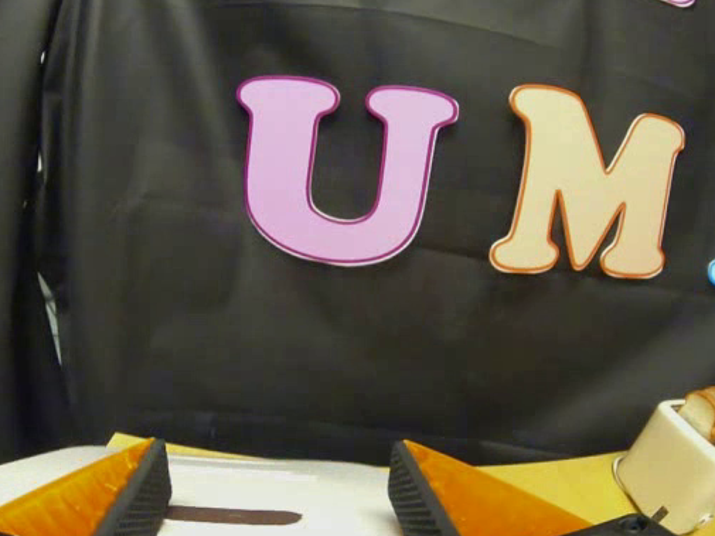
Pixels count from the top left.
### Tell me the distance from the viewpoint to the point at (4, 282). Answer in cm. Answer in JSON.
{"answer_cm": 51.7}

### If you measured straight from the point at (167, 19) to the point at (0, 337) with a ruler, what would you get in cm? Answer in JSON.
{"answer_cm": 63.2}

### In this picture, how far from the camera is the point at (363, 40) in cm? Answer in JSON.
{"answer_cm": 59.9}

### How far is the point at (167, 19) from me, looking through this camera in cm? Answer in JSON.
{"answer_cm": 57.0}

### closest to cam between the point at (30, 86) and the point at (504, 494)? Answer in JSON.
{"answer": "point at (504, 494)"}

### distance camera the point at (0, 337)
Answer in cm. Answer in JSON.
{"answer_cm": 52.0}

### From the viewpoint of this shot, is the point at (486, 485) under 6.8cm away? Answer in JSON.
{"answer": false}

